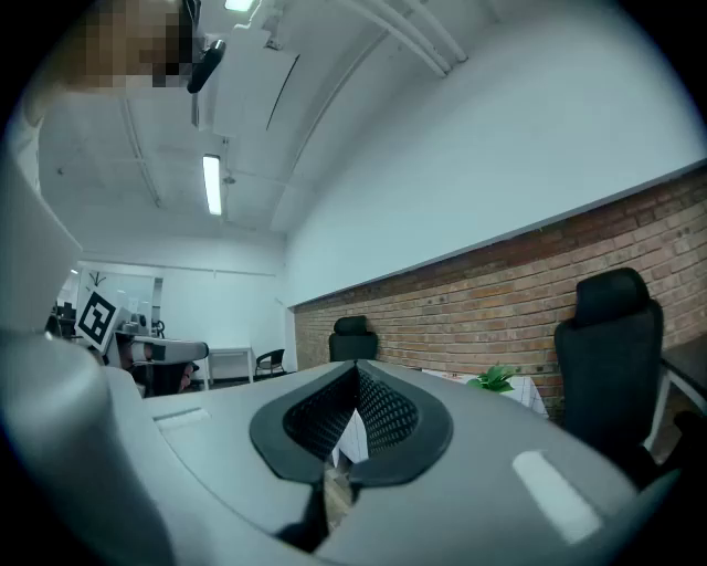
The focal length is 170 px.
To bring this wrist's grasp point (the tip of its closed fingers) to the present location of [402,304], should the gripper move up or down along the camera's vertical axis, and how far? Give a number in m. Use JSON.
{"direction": "down", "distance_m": 0.126}

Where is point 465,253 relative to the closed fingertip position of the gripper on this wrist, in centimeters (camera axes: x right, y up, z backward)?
(62.9, 19.9, -72.3)

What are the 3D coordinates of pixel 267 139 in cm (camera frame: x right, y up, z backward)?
(-106.0, 171.0, -154.2)

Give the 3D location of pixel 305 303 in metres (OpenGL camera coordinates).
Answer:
(-0.816, -0.392, -2.682)

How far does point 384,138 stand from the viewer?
1.194 m

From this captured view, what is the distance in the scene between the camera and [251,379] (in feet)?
7.427

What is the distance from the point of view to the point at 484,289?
739 mm

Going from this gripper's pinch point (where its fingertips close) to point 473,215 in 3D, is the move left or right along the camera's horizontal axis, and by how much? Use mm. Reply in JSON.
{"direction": "right", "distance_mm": 583}

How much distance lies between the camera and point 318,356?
2.251 meters

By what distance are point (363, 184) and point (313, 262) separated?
1.210 metres

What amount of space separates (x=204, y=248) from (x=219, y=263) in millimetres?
447

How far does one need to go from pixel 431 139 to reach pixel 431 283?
95.3 cm

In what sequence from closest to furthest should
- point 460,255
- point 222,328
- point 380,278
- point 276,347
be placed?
1. point 460,255
2. point 380,278
3. point 222,328
4. point 276,347

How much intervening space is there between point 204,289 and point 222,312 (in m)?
0.556

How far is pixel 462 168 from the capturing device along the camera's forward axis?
70.5cm

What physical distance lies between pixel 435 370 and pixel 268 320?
3101 mm

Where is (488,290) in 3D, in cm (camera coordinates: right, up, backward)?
(68.8, -5.3, -72.1)

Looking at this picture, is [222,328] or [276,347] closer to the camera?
[222,328]

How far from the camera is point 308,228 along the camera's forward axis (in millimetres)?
2451

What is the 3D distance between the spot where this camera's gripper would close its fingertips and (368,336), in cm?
134.2

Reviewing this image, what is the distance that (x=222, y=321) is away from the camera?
2.558m

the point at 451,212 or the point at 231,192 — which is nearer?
the point at 451,212

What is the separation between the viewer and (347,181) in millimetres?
1643

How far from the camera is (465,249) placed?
74.0cm

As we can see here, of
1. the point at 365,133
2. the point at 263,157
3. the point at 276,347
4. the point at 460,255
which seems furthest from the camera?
the point at 276,347

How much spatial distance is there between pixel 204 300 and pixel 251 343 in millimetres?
1189

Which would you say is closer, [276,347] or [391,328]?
[391,328]
